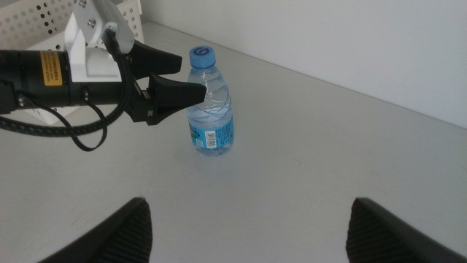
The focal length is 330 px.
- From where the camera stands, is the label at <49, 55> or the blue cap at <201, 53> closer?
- The label is in front.
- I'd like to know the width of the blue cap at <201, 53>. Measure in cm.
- About 3.0 cm.
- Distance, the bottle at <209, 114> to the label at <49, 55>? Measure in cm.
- It comes to 20.0 cm.
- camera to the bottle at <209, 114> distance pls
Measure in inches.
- Its depth is about 17.3 in.
